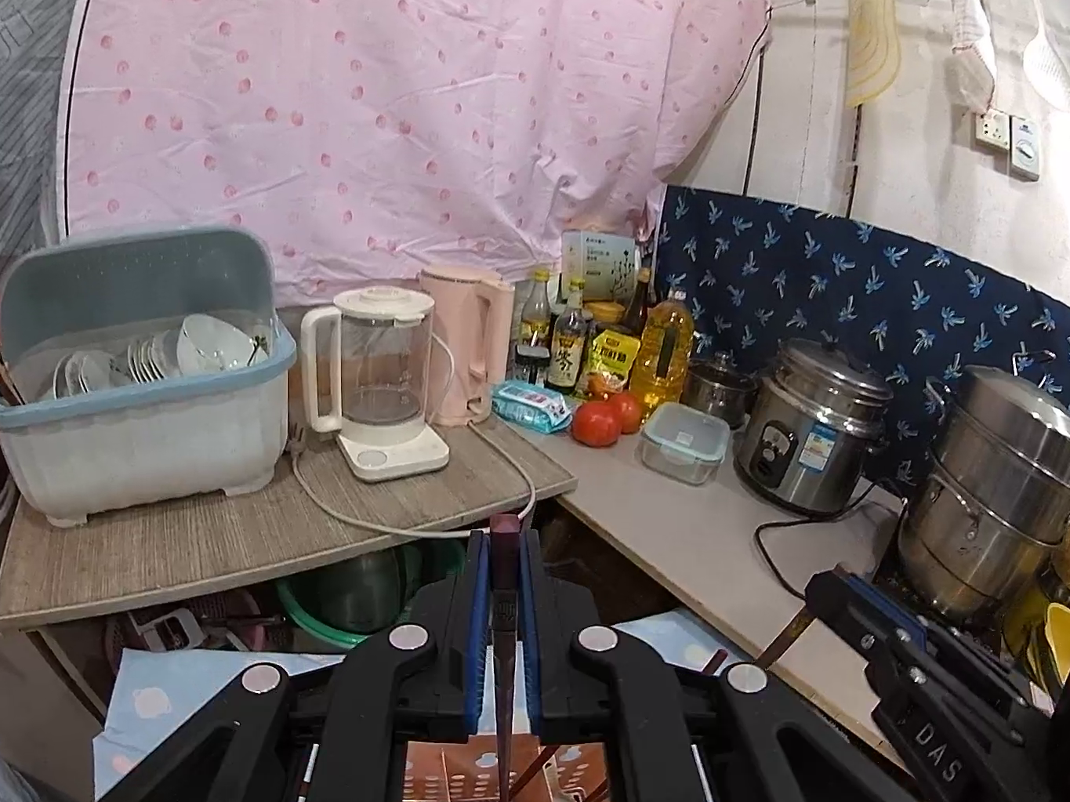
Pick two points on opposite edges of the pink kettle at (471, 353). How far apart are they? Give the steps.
True size ≈ 24.1 cm
Edges: (465, 267), (477, 418)
Apparent size = √((477 − 465)² + (418 − 267)²) = 151 px
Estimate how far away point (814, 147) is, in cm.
82.9
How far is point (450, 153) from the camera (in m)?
0.747
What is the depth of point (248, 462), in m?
0.512
